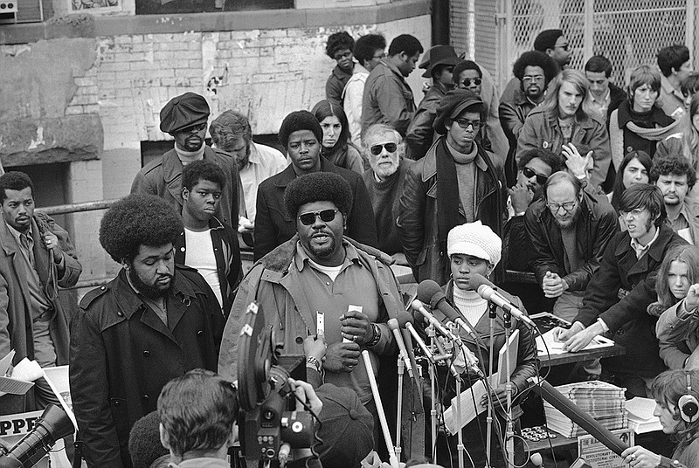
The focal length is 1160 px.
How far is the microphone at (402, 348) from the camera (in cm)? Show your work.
Edge pixels: (391, 319), (414, 377)
Real span across the line of sight: about 26.3 cm
Apparent span = sqrt((414 - 391)^2 + (377 - 319)^2) = 62 px
Distance = focal length * real span / apparent span = 1160 * 26.3 / 62 = 492.1 cm
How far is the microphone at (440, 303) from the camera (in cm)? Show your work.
Edge pixels: (416, 291), (478, 337)
Real span across the line of sight: about 35.9 cm
Apparent span = sqrt((478 - 416)^2 + (337 - 291)^2) = 77 px
Distance = focal length * real span / apparent span = 1160 * 35.9 / 77 = 540.8 cm
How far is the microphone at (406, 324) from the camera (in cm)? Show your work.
Edge pixels: (403, 311), (432, 363)
Real span across the line of sight: about 25.9 cm
Apparent span = sqrt((432 - 403)^2 + (363 - 311)^2) = 60 px
Distance = focal length * real span / apparent span = 1160 * 25.9 / 60 = 500.7 cm
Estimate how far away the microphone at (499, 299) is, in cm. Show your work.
Edge pixels: (472, 275), (536, 331)
Real span across the line of sight: about 36.3 cm
Apparent span = sqrt((536 - 472)^2 + (331 - 275)^2) = 85 px
Distance = focal length * real span / apparent span = 1160 * 36.3 / 85 = 495.4 cm
